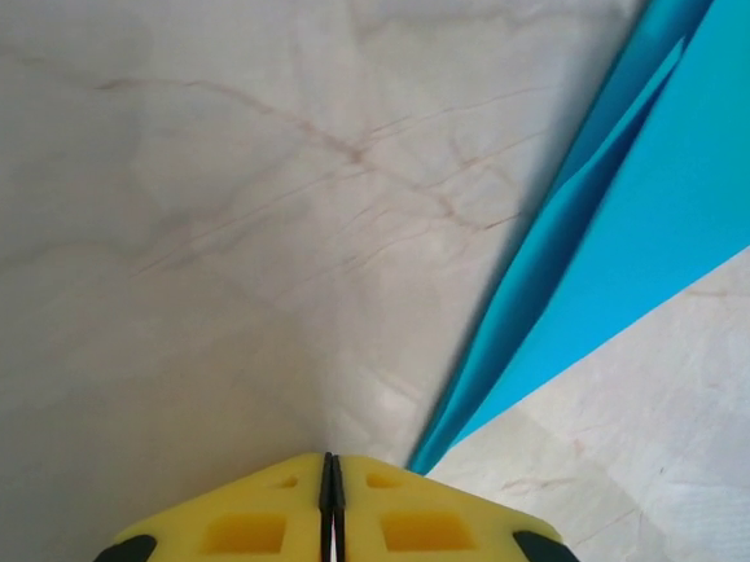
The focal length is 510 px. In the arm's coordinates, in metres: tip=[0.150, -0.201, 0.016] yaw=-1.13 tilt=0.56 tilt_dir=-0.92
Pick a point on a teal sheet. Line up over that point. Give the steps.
Teal sheet: pixel (644, 211)
Spot straight below the gripper: (323, 470)
Offset right in the picture: about 0.085 m
Offset up in the picture: about 0.041 m
Picture right, in the arm's axes = (cos(yaw), sin(yaw)) = (cos(-1.13), sin(-1.13)) = (0.427, -0.904)
Picture up, in the arm's axes = (-sin(yaw), cos(yaw)) = (0.904, 0.427)
Move = offset right * picture right + offset up * picture up = 0.085 * (0.427, -0.904) + 0.041 * (0.904, 0.427) = (0.073, -0.059) m
New position = tip + move = (0.150, -0.201) + (0.073, -0.059) = (0.223, -0.260) m
Distance to move = sqrt(0.073^2 + (-0.059)^2) = 0.094 m
Lined up already (within 0.02 m)? 0.094 >= 0.02, so no
